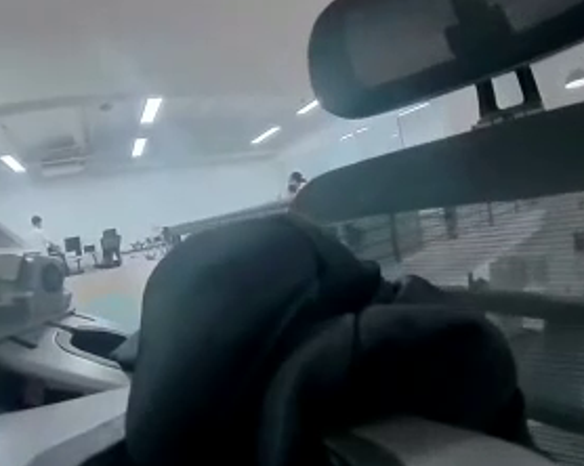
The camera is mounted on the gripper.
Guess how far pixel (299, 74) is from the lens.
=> I'd estimate 330.2 cm.
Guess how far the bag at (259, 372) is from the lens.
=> I'd estimate 8.1 cm.
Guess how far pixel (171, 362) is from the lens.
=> I'd estimate 7.3 cm.
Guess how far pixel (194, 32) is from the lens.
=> I'd estimate 255.8 cm.
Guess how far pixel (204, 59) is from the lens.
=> I'd estimate 265.7 cm.
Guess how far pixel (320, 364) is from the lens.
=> I'd estimate 8.6 cm.
